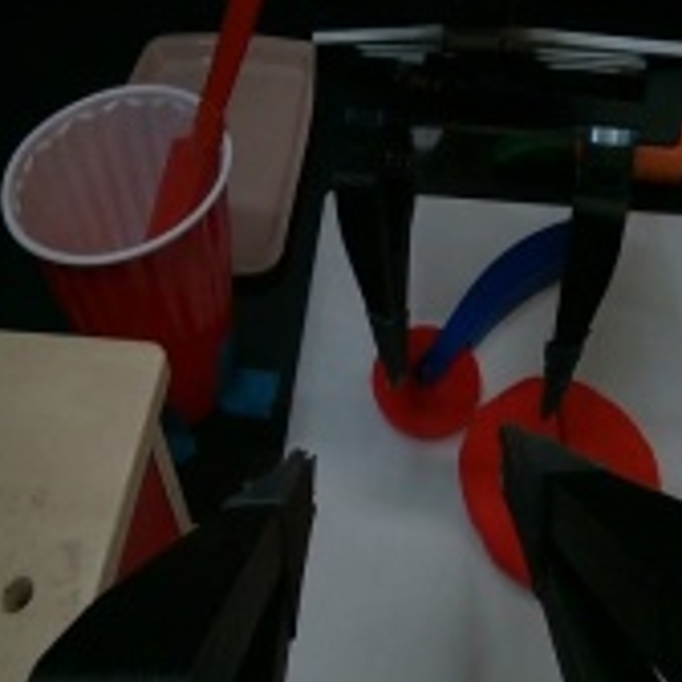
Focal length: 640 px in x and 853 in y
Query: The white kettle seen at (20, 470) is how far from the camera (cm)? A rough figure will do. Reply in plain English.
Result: No white kettle in view, so I can't say.
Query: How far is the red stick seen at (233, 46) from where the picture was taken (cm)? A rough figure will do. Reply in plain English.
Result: In camera coordinates, the red stick seen at (233, 46) has a depth of 28 centimetres.
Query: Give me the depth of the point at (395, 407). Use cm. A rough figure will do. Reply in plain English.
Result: The estimated depth of the point at (395, 407) from the camera is 34 centimetres.
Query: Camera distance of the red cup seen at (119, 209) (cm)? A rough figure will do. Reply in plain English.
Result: In camera coordinates, the red cup seen at (119, 209) has a depth of 34 centimetres.
